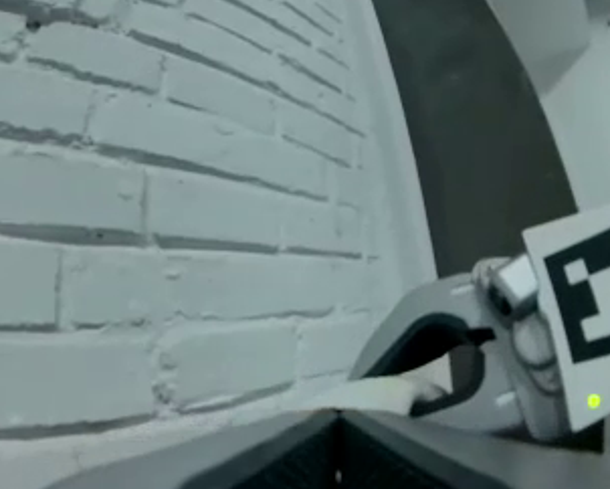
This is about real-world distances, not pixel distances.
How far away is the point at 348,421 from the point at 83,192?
21.0 centimetres

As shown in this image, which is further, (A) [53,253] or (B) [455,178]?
(B) [455,178]

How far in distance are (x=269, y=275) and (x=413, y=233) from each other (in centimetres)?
23.7

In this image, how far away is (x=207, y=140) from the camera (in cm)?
25.7

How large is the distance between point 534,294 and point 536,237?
0.03 m

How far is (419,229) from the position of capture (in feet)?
1.36

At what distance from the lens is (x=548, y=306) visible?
0.10m

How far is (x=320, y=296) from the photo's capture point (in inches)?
11.89

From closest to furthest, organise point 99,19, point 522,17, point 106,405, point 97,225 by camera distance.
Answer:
point 106,405
point 97,225
point 99,19
point 522,17

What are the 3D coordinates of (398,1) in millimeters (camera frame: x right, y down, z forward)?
(172, -469, 483)

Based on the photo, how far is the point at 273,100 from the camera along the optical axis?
1.062 feet

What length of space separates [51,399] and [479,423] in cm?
24.4

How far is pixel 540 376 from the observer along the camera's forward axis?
113mm

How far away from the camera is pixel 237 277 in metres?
0.25

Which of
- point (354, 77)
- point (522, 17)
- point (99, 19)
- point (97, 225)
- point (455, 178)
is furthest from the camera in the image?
point (522, 17)

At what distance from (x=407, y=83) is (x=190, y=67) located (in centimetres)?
35.6

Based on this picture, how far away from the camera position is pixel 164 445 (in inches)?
6.87

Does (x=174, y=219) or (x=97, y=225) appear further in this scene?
(x=174, y=219)

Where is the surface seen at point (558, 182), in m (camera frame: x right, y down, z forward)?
(0.300, -0.078, 0.294)

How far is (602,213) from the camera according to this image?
0.10m

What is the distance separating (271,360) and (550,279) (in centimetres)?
21.2

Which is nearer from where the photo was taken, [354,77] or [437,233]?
[437,233]

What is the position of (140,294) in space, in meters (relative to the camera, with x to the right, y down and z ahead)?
(-0.113, 0.033, 0.194)
